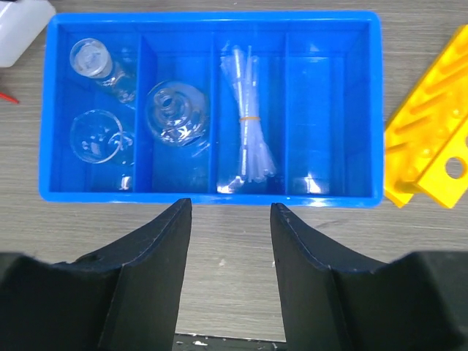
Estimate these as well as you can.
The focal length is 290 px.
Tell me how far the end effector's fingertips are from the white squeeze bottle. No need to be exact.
386 mm.

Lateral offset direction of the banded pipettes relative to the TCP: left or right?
Right.

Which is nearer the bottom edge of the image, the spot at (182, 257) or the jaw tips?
The spot at (182, 257).

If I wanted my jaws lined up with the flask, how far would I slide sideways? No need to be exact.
Left: 58 mm.

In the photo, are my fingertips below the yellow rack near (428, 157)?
Yes.

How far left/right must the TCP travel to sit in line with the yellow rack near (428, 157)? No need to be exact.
Right: 203 mm.

